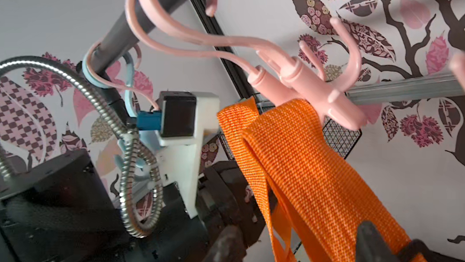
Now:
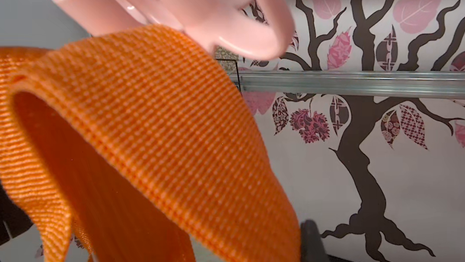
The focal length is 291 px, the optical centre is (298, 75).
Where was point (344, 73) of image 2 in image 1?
[445, 76]
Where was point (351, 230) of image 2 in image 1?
out of view
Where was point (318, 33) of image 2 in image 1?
[412, 43]
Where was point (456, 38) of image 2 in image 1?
out of view
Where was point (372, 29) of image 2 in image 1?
out of view
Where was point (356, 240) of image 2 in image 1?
out of view
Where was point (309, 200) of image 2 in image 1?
[433, 204]
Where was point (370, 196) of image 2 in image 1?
out of view
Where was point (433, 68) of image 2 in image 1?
out of view
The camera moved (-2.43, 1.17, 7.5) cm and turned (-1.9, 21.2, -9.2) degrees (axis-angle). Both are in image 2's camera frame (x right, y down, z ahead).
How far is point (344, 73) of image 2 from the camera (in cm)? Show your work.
Match in image 1: (445, 76)
Lens distortion: small
Without the rotation = (445, 76) rotated by (1.9, -21.2, 9.2) degrees = (326, 80)
Shift in x = 326 - 344 = -18 px
Pixels from centre = 326 - 298 = 28 px
Depth = (focal length * move right - pixels from centre * move ahead) / shift = (291 * (-2.43) - 28 * 7.5) / (-18) = (-707.13 - 210) / (-18) = -917.13 / (-18) = 51.0 cm
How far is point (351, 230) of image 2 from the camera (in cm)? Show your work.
Match in image 1: out of view, so can't triangulate
Estimated depth ≈ 66.3 cm
